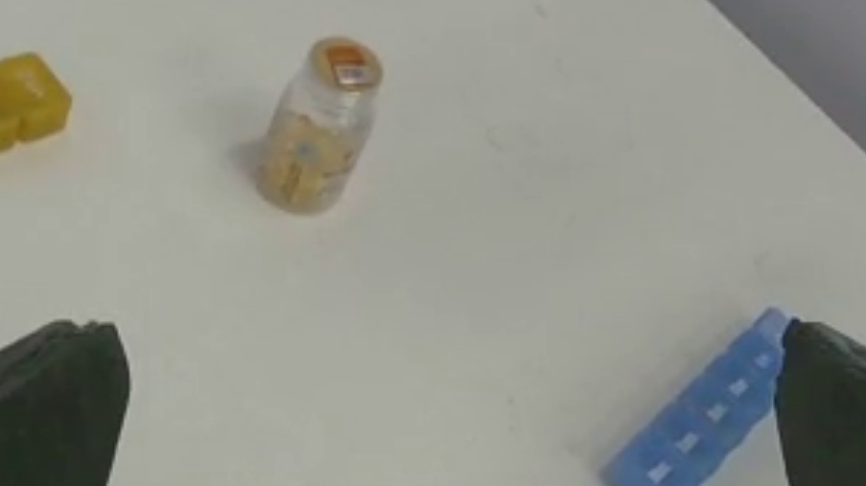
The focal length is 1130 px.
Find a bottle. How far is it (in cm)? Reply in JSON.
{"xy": [315, 139], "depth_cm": 57.7}
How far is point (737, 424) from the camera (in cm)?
60.7
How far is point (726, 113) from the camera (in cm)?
81.5
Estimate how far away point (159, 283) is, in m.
0.562
